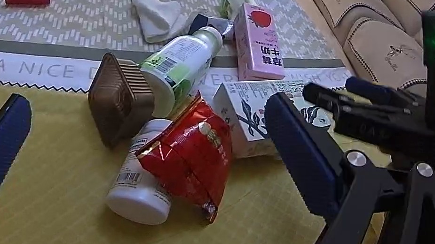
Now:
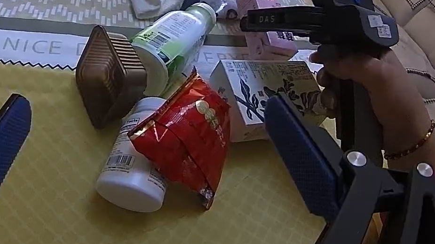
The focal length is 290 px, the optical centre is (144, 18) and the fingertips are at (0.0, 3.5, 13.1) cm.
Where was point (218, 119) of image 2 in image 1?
[220, 139]
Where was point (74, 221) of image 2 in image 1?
[83, 233]
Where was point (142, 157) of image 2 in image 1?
[149, 174]
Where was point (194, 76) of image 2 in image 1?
[198, 100]
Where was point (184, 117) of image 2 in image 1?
[187, 137]
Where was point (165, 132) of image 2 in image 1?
[170, 151]
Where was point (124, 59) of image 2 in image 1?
[133, 84]
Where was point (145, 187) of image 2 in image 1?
[151, 201]
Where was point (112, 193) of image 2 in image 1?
[120, 206]
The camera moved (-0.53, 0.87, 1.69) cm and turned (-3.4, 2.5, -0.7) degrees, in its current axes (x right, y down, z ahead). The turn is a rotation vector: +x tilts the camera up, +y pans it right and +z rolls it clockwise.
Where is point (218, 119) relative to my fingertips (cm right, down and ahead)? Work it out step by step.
Same point in image 1: (220, 139)
Lens distortion: too large to triangulate
Estimated depth ≈ 19.0 cm
Right of the camera ≈ 5.2 cm
Down from the camera ≈ 7.1 cm
Offset = (right, down, depth) - fingertips = (5.2, 7.1, 19.0) - (0.0, 3.5, 13.1) = (5.2, 3.6, 5.9) cm
If I closed now, would that point be between the fingertips? no
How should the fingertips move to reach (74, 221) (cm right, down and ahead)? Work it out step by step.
Same point in image 1: (83, 233)
Lens distortion: too large to triangulate
Estimated depth ≈ 16.3 cm
Right of the camera ≈ -5.0 cm
Down from the camera ≈ 14.4 cm
Offset = (right, down, depth) - fingertips = (-5.0, 14.4, 16.3) - (0.0, 3.5, 13.1) = (-5.0, 10.9, 3.2) cm
If I closed now, would that point be between the fingertips? no
